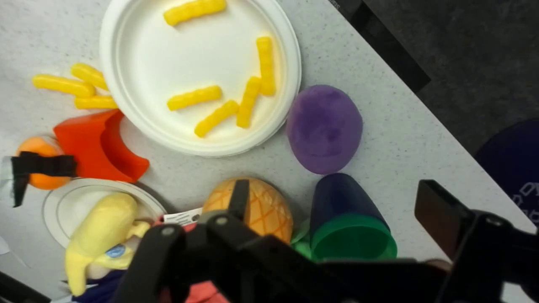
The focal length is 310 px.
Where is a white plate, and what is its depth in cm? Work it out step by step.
Location: (202, 55)
Edge pixels: (104, 78), (300, 78)
Span in the image = 300 − 104 = 196 px
Actual span ≈ 17.8 cm
Distance from the camera = focal length × actual span ÷ span in the image = 310 × 17.8 ÷ 196 = 28.2 cm
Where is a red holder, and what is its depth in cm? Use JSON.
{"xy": [84, 143], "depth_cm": 30.3}
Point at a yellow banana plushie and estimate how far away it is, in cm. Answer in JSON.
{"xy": [101, 223], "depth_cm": 32.3}
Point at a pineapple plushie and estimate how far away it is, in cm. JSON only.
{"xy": [269, 206], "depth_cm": 30.9}
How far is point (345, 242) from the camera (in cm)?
32.5
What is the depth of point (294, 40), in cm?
26.4
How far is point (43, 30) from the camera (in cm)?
27.5
